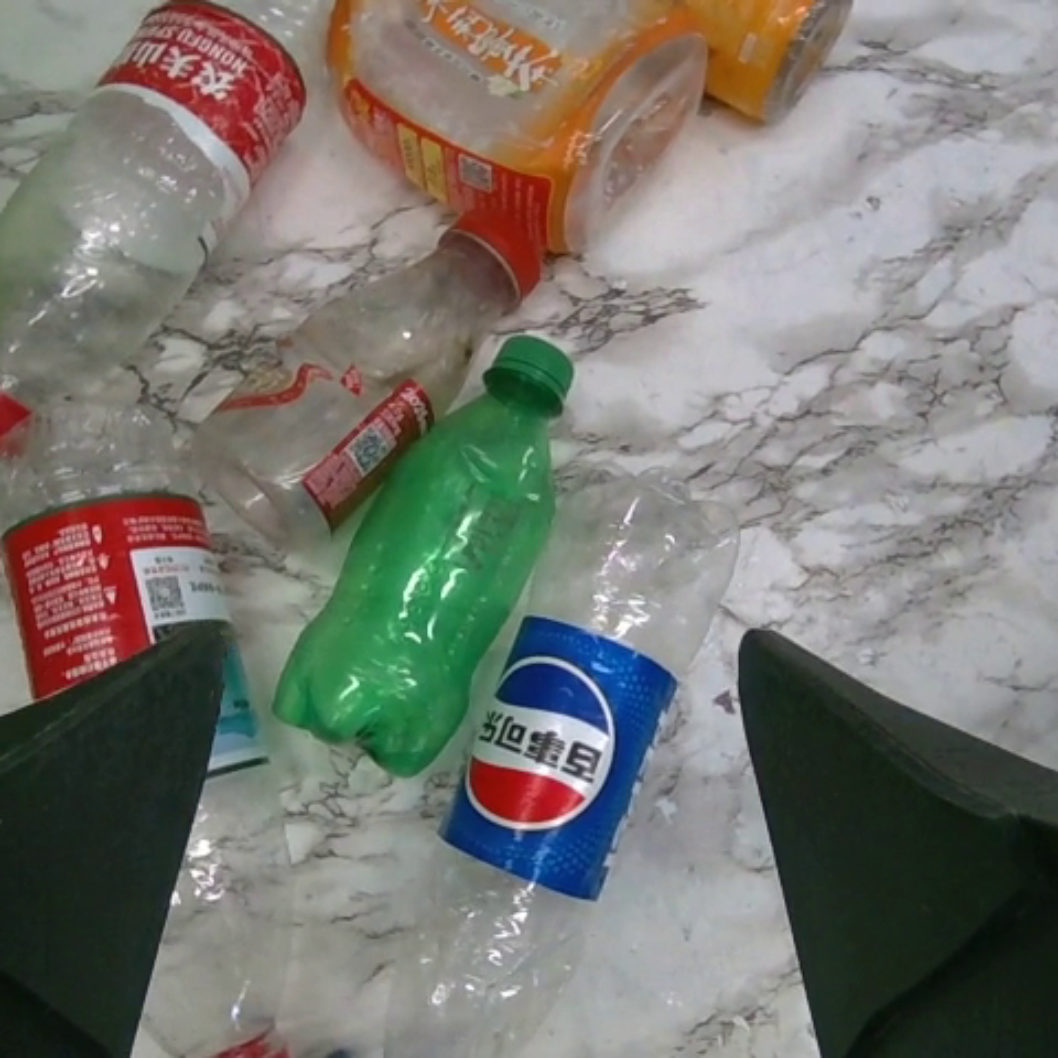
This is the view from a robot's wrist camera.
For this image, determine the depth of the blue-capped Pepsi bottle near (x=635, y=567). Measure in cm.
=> 29.1
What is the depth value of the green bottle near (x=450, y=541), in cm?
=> 27.8
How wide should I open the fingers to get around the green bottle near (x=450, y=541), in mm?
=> 56
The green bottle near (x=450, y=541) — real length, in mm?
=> 156
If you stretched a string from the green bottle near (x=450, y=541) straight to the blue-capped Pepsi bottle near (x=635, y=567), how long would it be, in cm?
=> 6.3
